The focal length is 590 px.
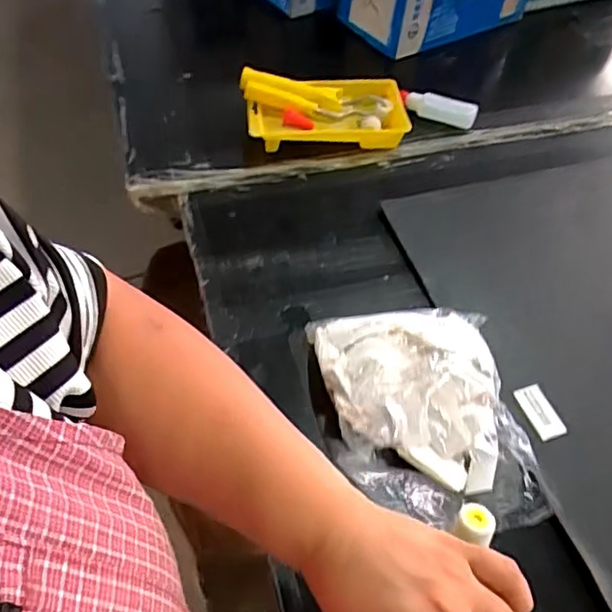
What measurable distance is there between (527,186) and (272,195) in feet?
0.994

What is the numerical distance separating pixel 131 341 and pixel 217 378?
0.056m

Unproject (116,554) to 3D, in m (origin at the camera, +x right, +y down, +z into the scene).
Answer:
(-0.076, 0.100, 0.235)

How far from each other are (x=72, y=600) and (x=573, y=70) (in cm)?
100.4

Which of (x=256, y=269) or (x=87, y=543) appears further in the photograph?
(x=256, y=269)

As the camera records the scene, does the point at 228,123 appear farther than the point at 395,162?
Yes

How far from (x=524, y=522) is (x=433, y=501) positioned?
0.218 ft

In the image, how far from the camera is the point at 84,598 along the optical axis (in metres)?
0.210

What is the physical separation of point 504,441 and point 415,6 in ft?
1.938

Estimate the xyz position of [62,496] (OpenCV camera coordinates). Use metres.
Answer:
(-0.093, 0.072, 0.221)

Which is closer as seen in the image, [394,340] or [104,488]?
[104,488]

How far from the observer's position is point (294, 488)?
34.9 cm

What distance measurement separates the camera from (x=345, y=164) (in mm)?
712

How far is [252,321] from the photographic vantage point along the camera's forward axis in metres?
0.583

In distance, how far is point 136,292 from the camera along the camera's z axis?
0.384m

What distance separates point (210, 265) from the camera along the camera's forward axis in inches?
24.61

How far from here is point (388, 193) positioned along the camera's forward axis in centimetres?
67.1

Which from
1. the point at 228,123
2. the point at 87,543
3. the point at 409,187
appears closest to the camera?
the point at 87,543

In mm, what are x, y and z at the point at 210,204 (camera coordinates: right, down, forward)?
(-110, -116, 670)

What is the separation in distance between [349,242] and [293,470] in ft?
1.080

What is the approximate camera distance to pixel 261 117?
0.702 m

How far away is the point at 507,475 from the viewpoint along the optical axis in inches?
17.77

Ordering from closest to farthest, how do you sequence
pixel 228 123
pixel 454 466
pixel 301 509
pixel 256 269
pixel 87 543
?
pixel 87 543
pixel 301 509
pixel 454 466
pixel 256 269
pixel 228 123
